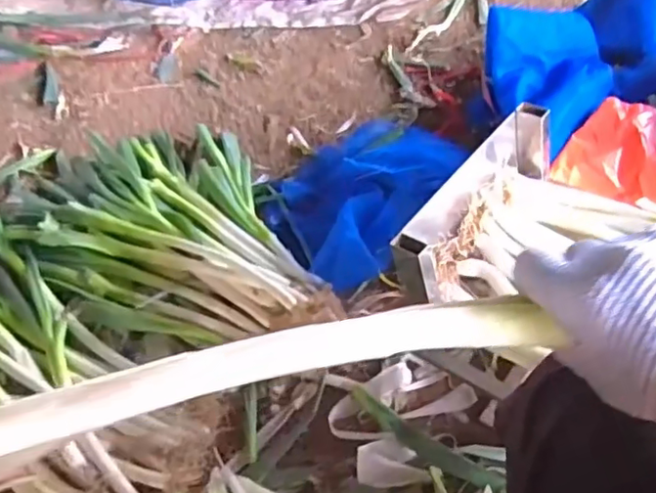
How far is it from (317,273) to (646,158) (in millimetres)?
600

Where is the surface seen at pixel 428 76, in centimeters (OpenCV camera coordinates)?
(24.0, -39.1, 139.9)

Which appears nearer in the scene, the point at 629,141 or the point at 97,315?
the point at 629,141

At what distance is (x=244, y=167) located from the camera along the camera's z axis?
1295 millimetres

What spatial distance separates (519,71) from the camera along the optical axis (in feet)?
3.711

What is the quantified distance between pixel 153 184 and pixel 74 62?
62.1 cm

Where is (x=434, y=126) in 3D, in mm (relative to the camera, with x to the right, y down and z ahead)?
(236, -258, 1299)

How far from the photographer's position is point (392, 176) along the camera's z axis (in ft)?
3.680

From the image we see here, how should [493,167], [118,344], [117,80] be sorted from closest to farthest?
1. [493,167]
2. [118,344]
3. [117,80]

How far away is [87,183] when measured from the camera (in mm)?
1298

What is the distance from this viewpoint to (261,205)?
1.249 meters

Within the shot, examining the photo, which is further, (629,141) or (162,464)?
(629,141)

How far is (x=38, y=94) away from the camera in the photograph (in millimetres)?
1636

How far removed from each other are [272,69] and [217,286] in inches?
27.71

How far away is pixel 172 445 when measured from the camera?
0.901m

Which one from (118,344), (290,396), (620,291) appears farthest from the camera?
(118,344)

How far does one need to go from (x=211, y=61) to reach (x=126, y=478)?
3.492 ft

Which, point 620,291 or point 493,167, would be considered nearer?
point 620,291

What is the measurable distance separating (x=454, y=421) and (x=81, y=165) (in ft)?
3.011

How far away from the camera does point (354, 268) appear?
3.422 feet

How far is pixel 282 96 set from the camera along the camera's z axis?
4.865 ft

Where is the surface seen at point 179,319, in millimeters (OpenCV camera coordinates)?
(-224, 120, 1062)

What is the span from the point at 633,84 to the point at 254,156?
782 millimetres
